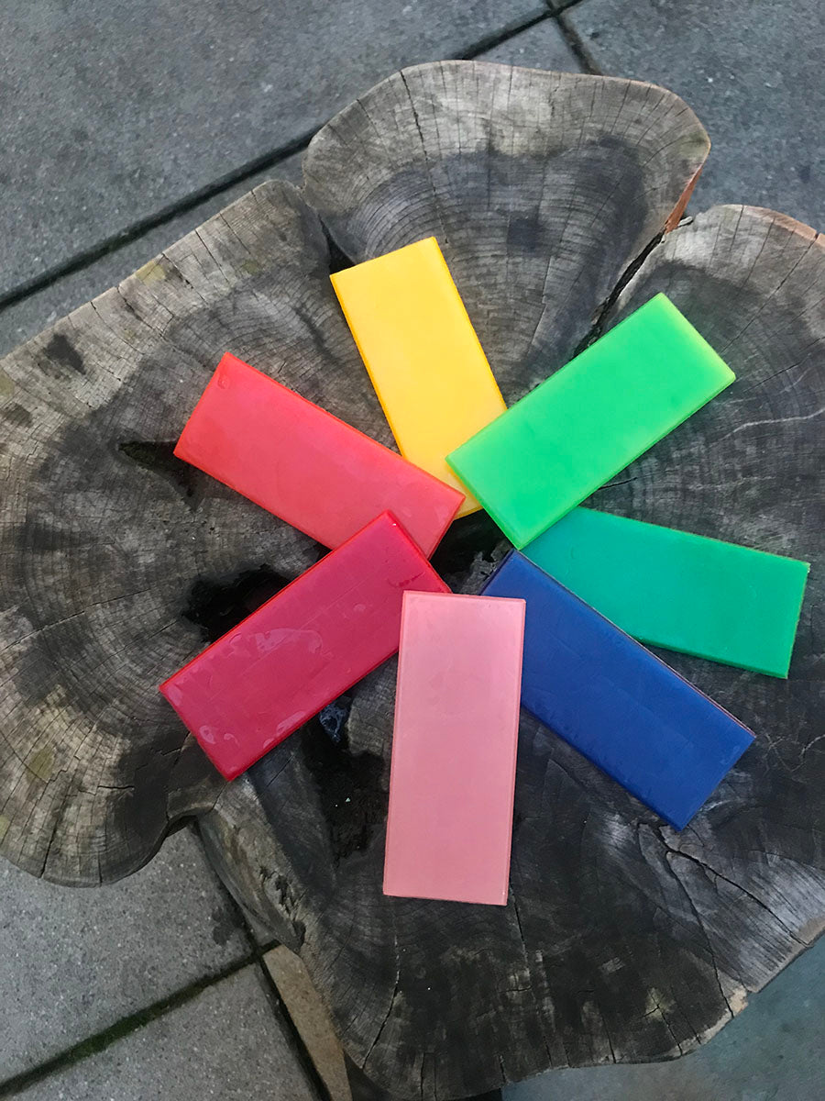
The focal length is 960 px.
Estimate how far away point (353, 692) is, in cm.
44.5
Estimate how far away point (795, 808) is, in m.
0.424
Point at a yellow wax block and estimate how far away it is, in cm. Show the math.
Position in the image: (420, 353)
Edge pixels: (387, 254), (475, 510)
Apparent size = sqrt((475 - 387)^2 + (510 - 254)^2) = 271 px
Physical size: about 12.7 cm
Distance = focal length * physical size / apparent size = 960 * 12.7 / 271 = 45.0 cm
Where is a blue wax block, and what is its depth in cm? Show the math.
Position in the image: (618, 698)
Edge pixels: (493, 574), (710, 791)
Apparent size = sqrt((710 - 493)^2 + (791 - 574)^2) = 307 px
Physical size: about 14.0 cm
Distance = focal length * physical size / apparent size = 960 * 14.0 / 307 = 43.8 cm
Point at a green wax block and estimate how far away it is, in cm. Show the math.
Position in the image: (589, 419)
Edge pixels: (482, 503), (699, 336)
Apparent size = sqrt((699 - 482)^2 + (503 - 336)^2) = 274 px
Physical size: about 12.8 cm
Distance = focal length * physical size / apparent size = 960 * 12.8 / 274 = 44.8 cm
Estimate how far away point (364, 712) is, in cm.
44.3
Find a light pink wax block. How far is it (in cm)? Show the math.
Position in the image: (455, 748)
Edge pixels: (445, 897), (463, 595)
Apparent size = sqrt((463 - 445)^2 + (897 - 595)^2) = 303 px
Physical size: about 13.5 cm
Distance = focal length * physical size / apparent size = 960 * 13.5 / 303 = 42.8 cm
